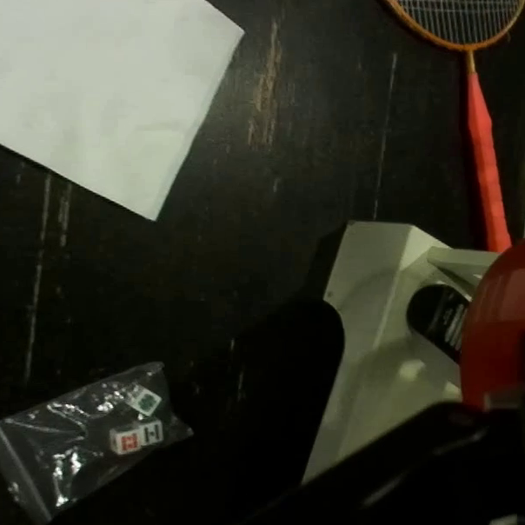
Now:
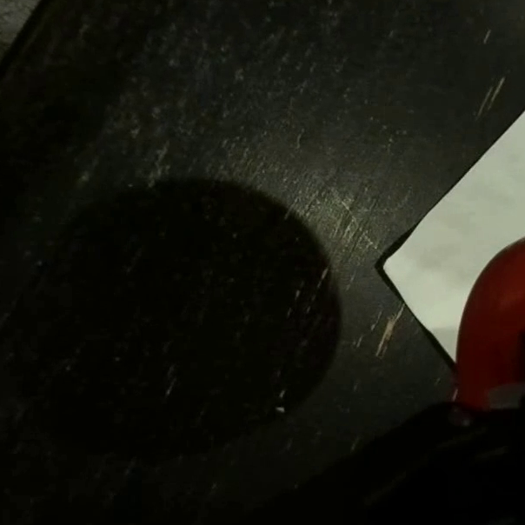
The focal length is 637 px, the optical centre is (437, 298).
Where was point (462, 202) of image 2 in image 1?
out of view
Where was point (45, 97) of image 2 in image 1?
out of view
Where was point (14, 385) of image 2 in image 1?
out of view
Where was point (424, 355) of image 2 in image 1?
out of view
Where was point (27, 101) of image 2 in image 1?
out of view
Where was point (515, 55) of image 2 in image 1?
out of view
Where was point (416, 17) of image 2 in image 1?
out of view
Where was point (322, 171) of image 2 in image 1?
out of view
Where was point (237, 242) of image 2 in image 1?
out of view
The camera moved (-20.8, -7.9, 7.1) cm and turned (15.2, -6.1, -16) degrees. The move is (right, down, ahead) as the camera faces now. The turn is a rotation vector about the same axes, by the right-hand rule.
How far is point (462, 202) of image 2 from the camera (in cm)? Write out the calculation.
Same point in image 1: out of view, so can't triangulate
Estimated depth ≈ 37.8 cm
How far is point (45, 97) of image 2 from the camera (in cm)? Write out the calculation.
Same point in image 1: out of view, so can't triangulate
Estimated depth ≈ 24.7 cm
